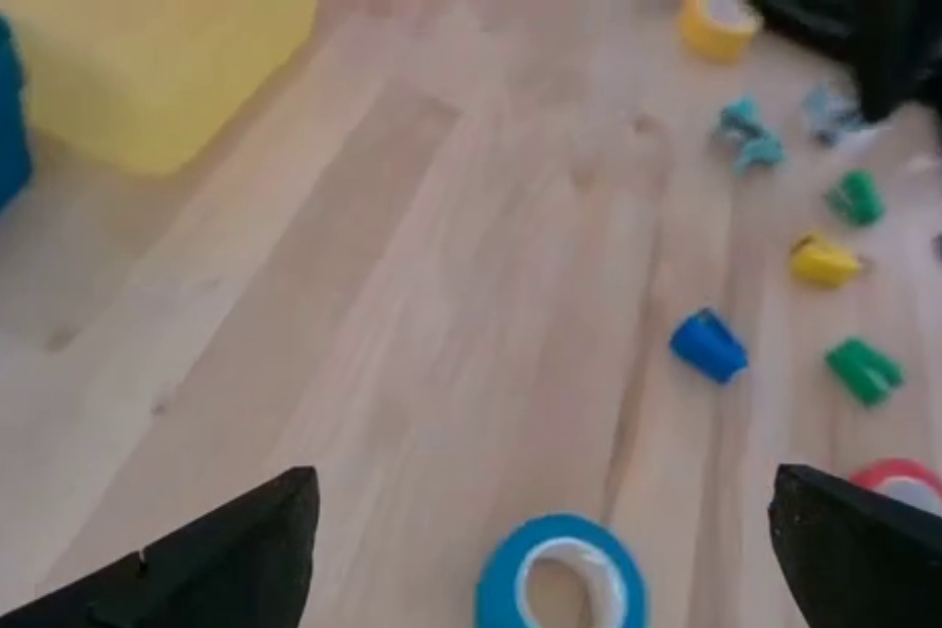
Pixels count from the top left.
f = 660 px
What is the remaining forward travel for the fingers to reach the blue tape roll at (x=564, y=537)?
I'd say 0.119 m.
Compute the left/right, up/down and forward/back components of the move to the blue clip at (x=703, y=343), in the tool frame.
Move 0.106 m to the right, 0.046 m down and 0.228 m forward.
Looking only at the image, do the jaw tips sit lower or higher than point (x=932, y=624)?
The jaw tips are higher in the image.
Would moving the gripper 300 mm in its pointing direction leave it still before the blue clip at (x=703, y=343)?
no
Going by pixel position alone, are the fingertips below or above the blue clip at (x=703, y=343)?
The fingertips appear below the blue clip at (x=703, y=343) in the camera image.
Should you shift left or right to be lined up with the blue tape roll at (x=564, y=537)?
For the blue tape roll at (x=564, y=537), it's right.
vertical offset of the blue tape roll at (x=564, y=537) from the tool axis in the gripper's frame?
Go 0.090 m down.
